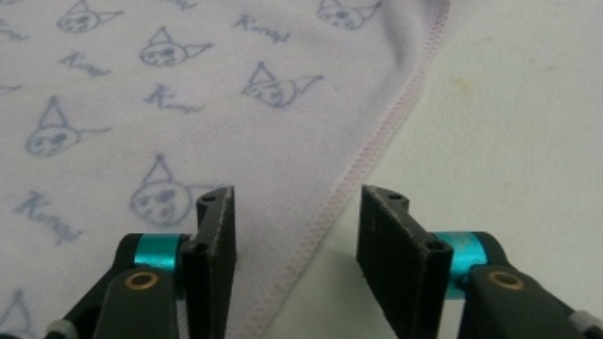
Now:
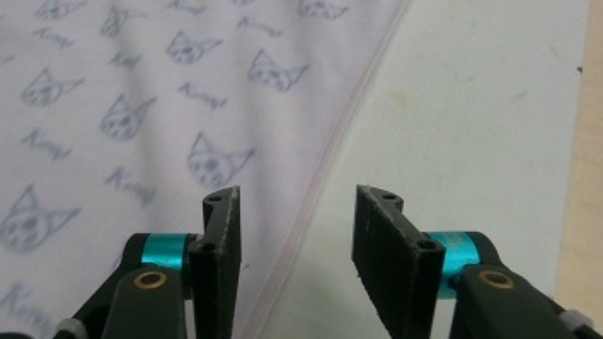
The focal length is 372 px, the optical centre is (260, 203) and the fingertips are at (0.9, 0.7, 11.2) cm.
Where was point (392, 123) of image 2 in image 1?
[451, 114]
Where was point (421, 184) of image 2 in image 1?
[482, 188]
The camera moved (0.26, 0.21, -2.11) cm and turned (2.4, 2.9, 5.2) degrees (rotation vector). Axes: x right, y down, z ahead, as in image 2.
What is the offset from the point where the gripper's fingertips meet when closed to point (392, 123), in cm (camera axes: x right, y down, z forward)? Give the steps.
In image 1: (451, 114)
Lens distortion: small
Without the rotation = (451, 114) rotated by (-2.4, -2.9, -5.2) degrees = (418, 117)
Shift in x = 418 - 392 = 26 px
Pixels from centre = 418 - 260 = 158 px
Depth = (focal length * move right - pixels from centre * move ahead) / shift = (372 * 0.26 - 158 * (-2.11)) / 26 = (96.72 - (-333.38)) / 26 = 430.1 / 26 = 16.5 cm
Right of the camera = (x - centre x) * depth / focal length = (392 - 260) * 16.5 / 372 = 5.9 cm
Down from the camera = (y - centre y) * depth / focal length = (123 - 203) * 16.5 / 372 = -3.5 cm
From the fingertips = (right, down, depth) - fingertips = (5.9, -3.5, 16.5) - (0.9, 0.7, 11.2) = (5.0, -4.2, 5.3) cm
Between the fingers? no
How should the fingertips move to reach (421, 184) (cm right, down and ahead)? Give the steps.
In image 1: (482, 188)
Lens distortion: small
Without the rotation = (482, 188) rotated by (-2.4, -2.9, -5.2) degrees = (455, 185)
Shift in x = 455 - 421 = 34 px
Pixels from centre = 455 - 260 = 195 px
Depth = (focal length * move right - pixels from centre * move ahead) / shift = (372 * 0.26 - 195 * (-2.11)) / 34 = (96.72 - (-411.45)) / 34 = 508.17 / 34 = 14.9 cm
Right of the camera = (x - centre x) * depth / focal length = (421 - 260) * 14.9 / 372 = 6.4 cm
Down from the camera = (y - centre y) * depth / focal length = (184 - 203) * 14.9 / 372 = -0.8 cm
From the fingertips = (right, down, depth) - fingertips = (6.4, -0.8, 14.9) - (0.9, 0.7, 11.2) = (5.5, -1.5, 3.7) cm
Between the fingers? no
